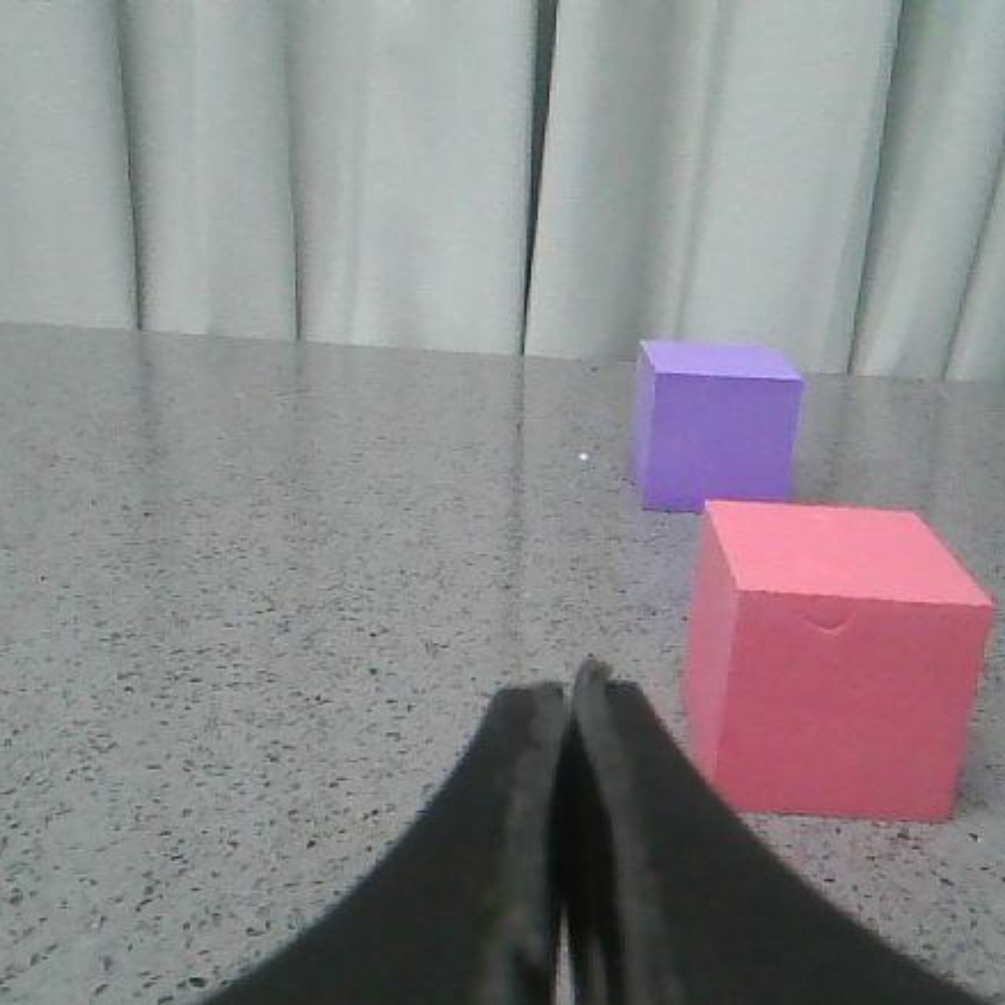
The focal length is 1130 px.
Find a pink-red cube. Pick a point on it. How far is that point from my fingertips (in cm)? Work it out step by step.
Where the fingertips would meet: at (560, 824), depth: about 11.6 cm
Pink-red cube: at (841, 628), depth: about 26.5 cm
Ahead = object depth - fingertip depth = 26.5 - 11.6 = 14.9 cm
Right of the fingertips: about 6.5 cm
Down from the fingertips: about -0.4 cm
Total distance = sqrt(ahead^2 + right^2 + down^2) = sqrt(14.9^2 + 6.5^2 + (-0.4)^2) = 16.3 cm
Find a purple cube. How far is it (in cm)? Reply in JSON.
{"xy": [717, 406], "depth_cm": 46.0}
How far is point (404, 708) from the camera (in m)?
0.313
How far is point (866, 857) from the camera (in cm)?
26.9
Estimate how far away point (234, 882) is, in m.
0.244
